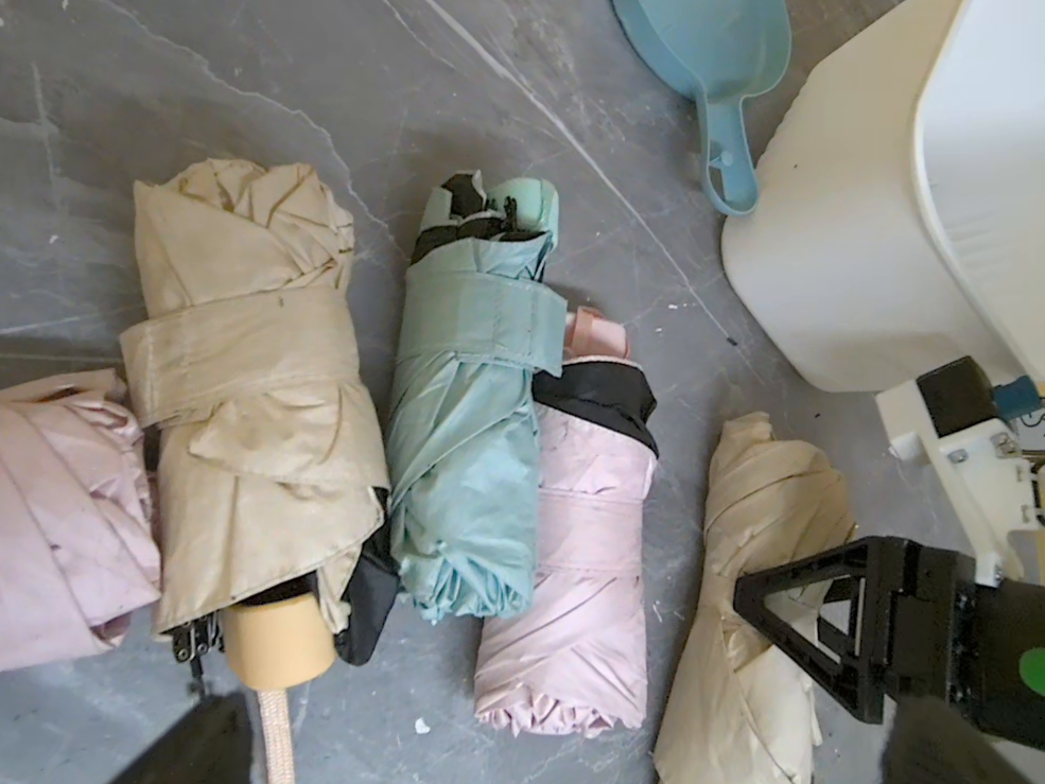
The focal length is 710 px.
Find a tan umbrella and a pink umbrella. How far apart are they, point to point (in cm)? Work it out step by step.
Tan umbrella: at (734, 750), depth ≈ 31.0 cm
Pink umbrella: at (564, 654), depth ≈ 27.1 cm
Difference in the image plane ≈ 9.3 cm
Depth difference = 31.0 - 27.1 = 3.9 cm
Straight-line distance = sqrt(difference in the image plane^2 + depth difference^2) = sqrt(9.3^2 + 3.9^2) = 10.1 cm
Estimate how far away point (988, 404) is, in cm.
29.9
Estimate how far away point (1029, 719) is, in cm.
25.1
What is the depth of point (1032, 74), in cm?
47.4
